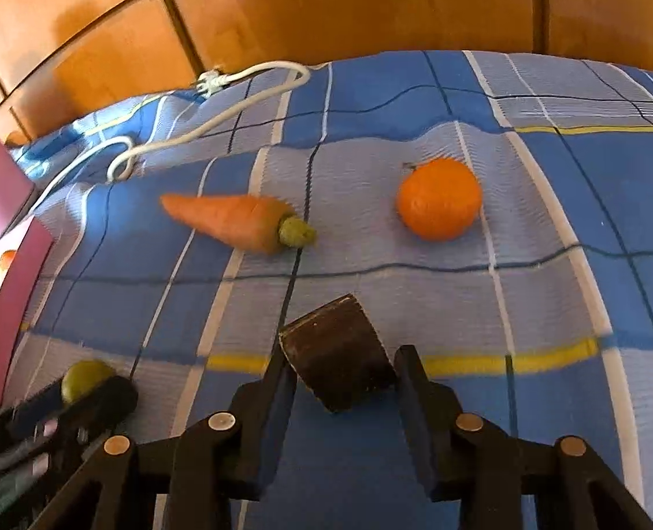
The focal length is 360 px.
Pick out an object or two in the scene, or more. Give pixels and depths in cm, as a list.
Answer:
- dark brown block (337, 352): 10.5 cm

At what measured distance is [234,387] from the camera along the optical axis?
14.1cm

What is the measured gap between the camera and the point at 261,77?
0.312 meters

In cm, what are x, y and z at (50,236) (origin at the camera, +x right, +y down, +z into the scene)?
(-26.1, -2.5, 26.1)

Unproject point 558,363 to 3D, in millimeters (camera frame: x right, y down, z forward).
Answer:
(85, 37, 107)

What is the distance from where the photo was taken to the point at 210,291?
0.593 ft

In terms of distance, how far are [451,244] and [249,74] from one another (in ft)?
0.938

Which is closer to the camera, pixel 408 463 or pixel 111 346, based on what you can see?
pixel 408 463

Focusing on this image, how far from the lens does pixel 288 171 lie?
0.216m

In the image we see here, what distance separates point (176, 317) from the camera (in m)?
0.175

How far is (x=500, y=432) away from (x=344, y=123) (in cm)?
22.7

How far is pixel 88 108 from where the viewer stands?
0.398m

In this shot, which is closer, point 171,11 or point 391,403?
point 391,403

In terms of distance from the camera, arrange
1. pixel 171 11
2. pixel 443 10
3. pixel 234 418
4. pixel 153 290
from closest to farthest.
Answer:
pixel 234 418, pixel 153 290, pixel 443 10, pixel 171 11

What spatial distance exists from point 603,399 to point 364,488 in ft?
0.294

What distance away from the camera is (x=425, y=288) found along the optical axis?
149mm

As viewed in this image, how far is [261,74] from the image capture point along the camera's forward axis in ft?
1.046

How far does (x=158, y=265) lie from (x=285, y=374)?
0.141 metres
